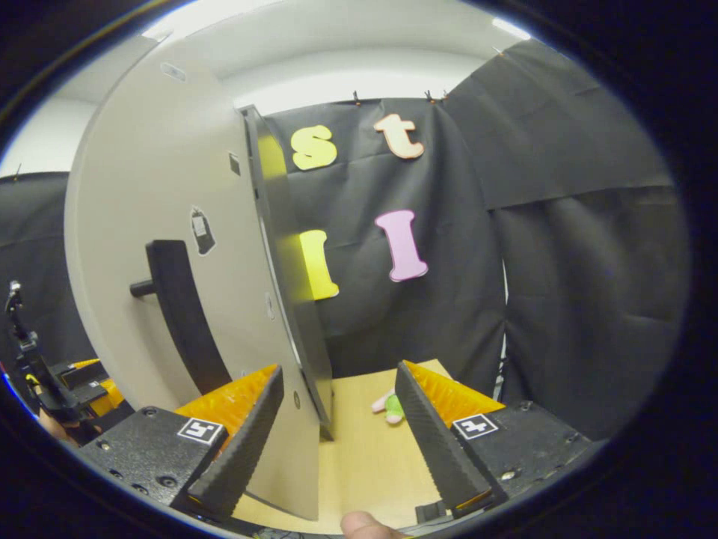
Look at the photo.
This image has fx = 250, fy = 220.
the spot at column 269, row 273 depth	37 cm.
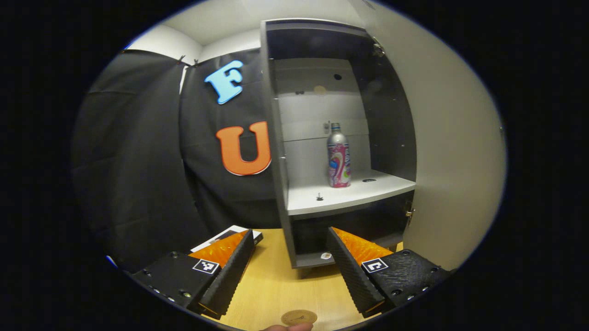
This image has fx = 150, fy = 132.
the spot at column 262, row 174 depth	71 cm.
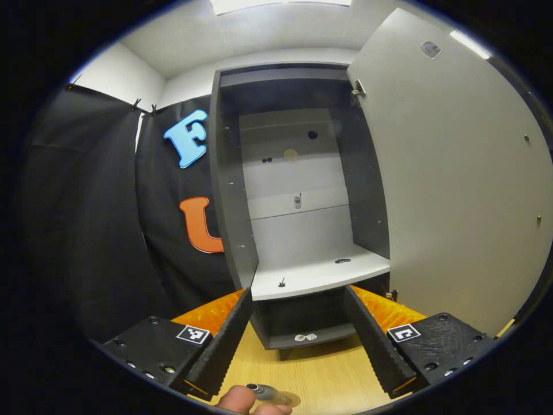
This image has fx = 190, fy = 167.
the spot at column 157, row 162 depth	79 cm.
